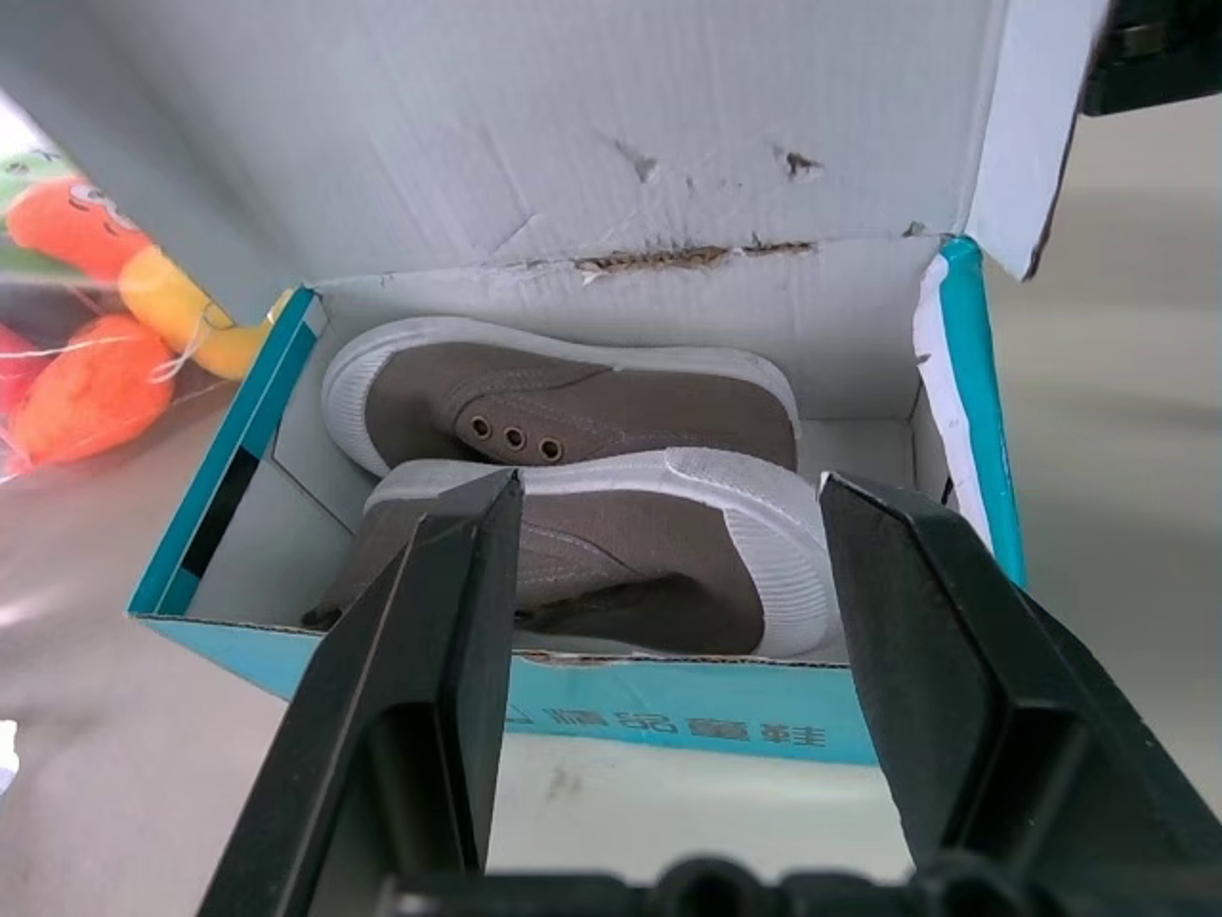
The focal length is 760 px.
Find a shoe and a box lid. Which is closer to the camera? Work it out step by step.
Shoe: pixel (464, 390), depth ≈ 23.4 cm
Box lid: pixel (291, 142), depth ≈ 20.4 cm
Compare the depths: 20.4 < 23.4
Closer to the camera: box lid
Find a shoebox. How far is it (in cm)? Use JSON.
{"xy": [778, 180], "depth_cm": 19.0}
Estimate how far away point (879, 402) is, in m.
0.253
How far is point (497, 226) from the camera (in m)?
0.219
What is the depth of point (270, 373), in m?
0.238
